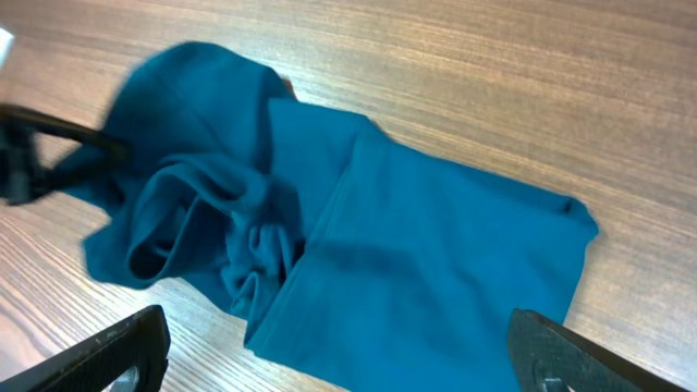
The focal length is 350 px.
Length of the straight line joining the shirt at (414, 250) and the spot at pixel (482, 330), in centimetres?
7.6 centimetres.
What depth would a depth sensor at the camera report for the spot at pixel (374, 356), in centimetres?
27.1 centimetres.
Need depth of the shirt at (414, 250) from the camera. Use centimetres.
28.4 centimetres.
